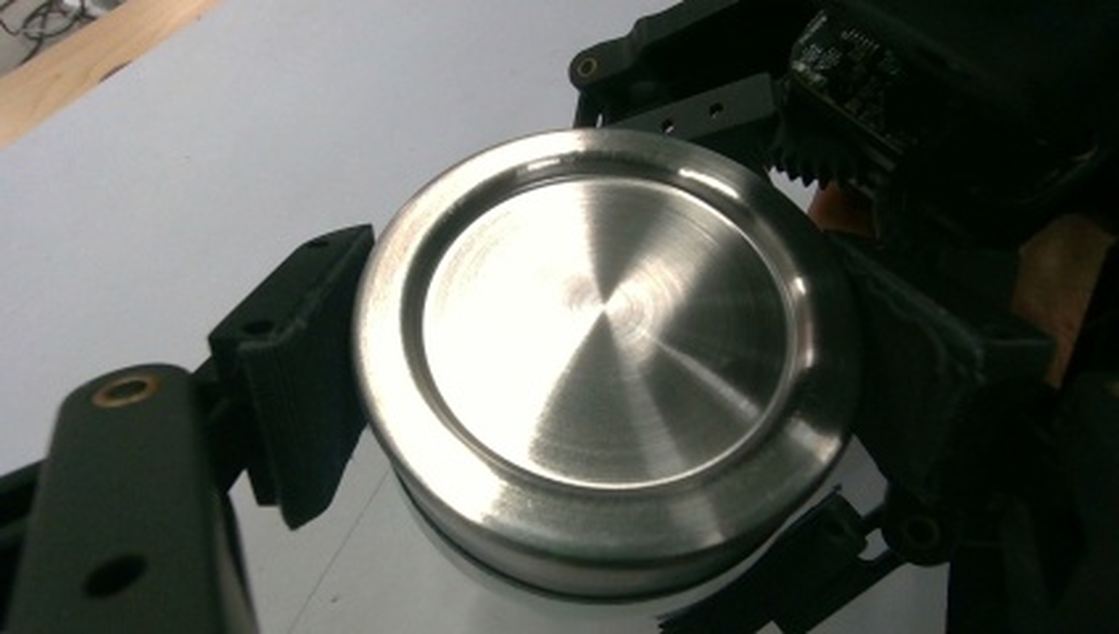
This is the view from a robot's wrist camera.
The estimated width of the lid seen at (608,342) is 7 cm.
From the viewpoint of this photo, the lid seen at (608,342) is 8 cm away.
